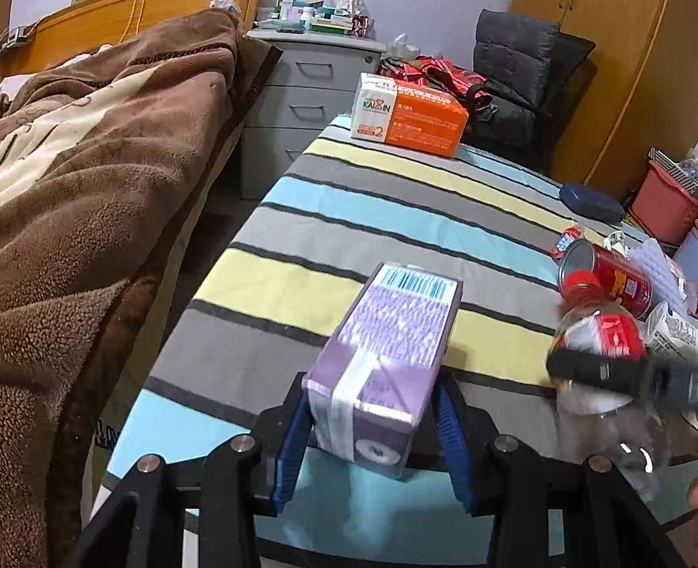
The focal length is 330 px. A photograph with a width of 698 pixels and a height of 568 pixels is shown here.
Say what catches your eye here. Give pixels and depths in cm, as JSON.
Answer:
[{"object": "orange pack", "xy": [410, 115], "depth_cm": 32.7}, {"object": "purple carton", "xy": [383, 350], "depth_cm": 9.6}]

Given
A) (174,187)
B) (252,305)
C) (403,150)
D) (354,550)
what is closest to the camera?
(354,550)

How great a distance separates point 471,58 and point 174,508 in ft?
5.381

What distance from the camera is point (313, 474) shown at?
0.115 m

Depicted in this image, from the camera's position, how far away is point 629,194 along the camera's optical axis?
78.7 cm

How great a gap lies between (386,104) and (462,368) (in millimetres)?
288

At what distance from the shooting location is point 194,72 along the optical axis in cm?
55.7

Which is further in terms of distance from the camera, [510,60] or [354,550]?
[510,60]

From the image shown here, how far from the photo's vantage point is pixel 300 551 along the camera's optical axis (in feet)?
0.298

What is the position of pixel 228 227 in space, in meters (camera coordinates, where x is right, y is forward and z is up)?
(-0.343, 0.881, 0.160)

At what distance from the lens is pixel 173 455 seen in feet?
0.350

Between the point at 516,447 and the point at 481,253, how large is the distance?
0.193 metres

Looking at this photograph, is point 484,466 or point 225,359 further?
point 225,359

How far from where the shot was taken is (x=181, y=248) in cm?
46.5

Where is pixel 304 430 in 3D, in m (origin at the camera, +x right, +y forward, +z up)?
(-0.014, 0.094, -0.045)

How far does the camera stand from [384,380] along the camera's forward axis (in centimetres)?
8.8

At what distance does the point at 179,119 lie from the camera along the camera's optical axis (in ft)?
1.479

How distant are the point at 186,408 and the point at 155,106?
1.903ft
